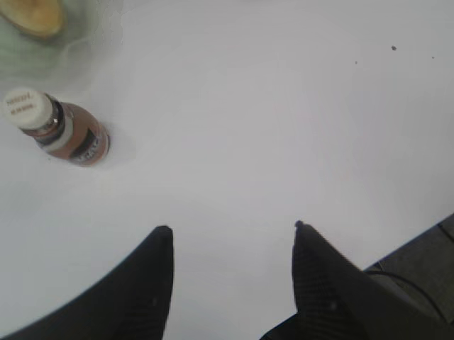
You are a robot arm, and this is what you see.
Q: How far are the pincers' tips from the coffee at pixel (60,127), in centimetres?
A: My estimate: 23.9 centimetres.
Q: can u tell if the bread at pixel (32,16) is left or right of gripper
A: Left, as far as I can tell.
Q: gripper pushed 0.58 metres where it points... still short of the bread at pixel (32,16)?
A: No.
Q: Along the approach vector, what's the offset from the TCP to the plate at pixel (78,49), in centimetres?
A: Approx. 35.7 centimetres.
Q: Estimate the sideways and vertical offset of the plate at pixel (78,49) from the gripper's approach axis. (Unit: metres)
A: To line the gripper up with the plate at pixel (78,49) in its own frame, it should move 0.191 metres to the left and 0.042 metres up.
